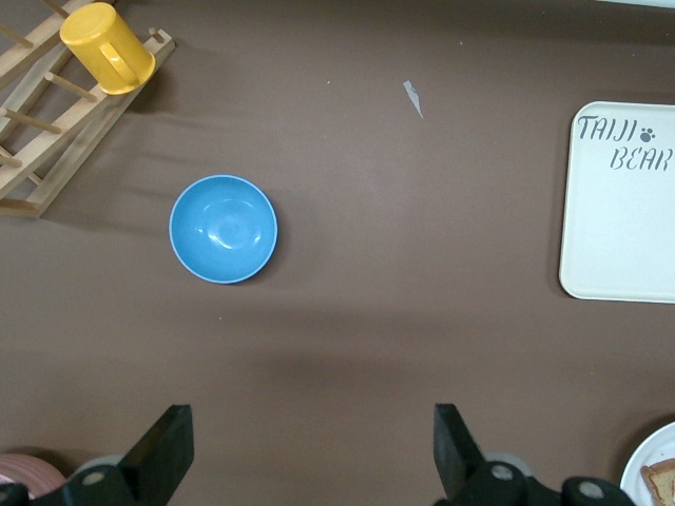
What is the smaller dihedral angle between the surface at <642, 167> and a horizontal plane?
About 1 deg.
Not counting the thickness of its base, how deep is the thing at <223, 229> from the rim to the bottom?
About 34 millimetres.
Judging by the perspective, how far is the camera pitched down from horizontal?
About 87 deg.
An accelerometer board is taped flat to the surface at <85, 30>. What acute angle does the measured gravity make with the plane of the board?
About 71 deg.
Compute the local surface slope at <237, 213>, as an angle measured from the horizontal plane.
About 11 deg.
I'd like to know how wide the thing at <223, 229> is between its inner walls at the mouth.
About 121 millimetres.
